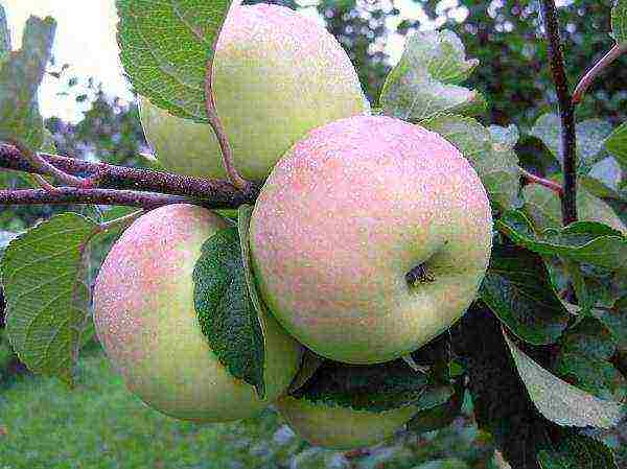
the depth at the green leaf near column 228, row 308? In centimetres, please. No need to be exact. Use a full sentence.
The photo places the green leaf near column 228, row 308 at a depth of 33 cm.
Is the spot at pixel column 63, row 358 further back in the scene than the apple near column 371, row 239?
yes
how far is it the green leaf near column 228, row 308 to the apple near column 371, row 239
In centimetres, please. No need to be exact. Use a full sentence.
The estimated distance from the apple near column 371, row 239 to the green leaf near column 228, row 308 is 5 cm.
How far does the camera sit from the spot at pixel column 66, row 284? In centimetres, please. No need to be exact. Use a full sentence.
The camera sees the spot at pixel column 66, row 284 at a depth of 38 cm.
Tell me the distance from the viewpoint to the spot at pixel column 379, row 166. In centimetres, please. No need to be exact. Use a full sentence.
Judging by eye, the spot at pixel column 379, row 166 is 31 cm from the camera.
How far is the spot at pixel column 26, row 49 from me, looking through this camera? In centimetres, please. No need to be exact. Use a full sentence.
The range from the camera to the spot at pixel column 26, row 49 is 28 cm.
